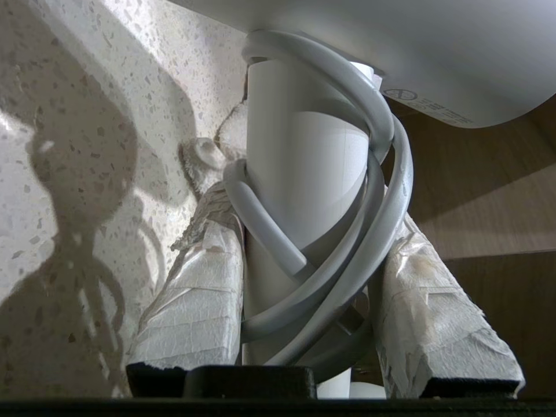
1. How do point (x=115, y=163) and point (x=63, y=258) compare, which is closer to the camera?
point (x=63, y=258)
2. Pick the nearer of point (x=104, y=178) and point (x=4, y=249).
point (x=4, y=249)
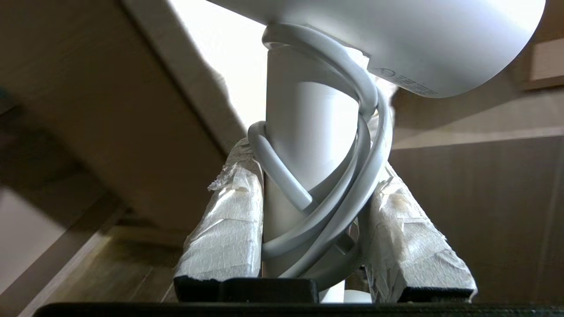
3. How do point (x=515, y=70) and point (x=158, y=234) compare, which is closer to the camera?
point (x=515, y=70)
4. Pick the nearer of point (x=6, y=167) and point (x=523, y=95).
point (x=523, y=95)
